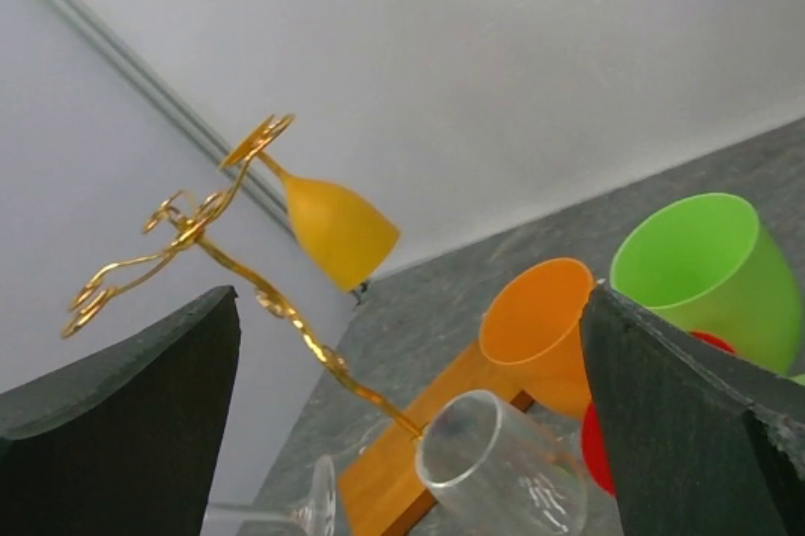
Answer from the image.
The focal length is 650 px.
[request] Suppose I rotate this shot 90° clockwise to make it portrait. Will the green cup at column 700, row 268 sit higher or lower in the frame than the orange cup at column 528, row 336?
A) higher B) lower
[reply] B) lower
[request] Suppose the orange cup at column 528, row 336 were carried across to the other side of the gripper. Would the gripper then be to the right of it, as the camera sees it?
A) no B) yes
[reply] B) yes
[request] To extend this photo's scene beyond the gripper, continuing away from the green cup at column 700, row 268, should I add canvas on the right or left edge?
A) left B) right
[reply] A) left
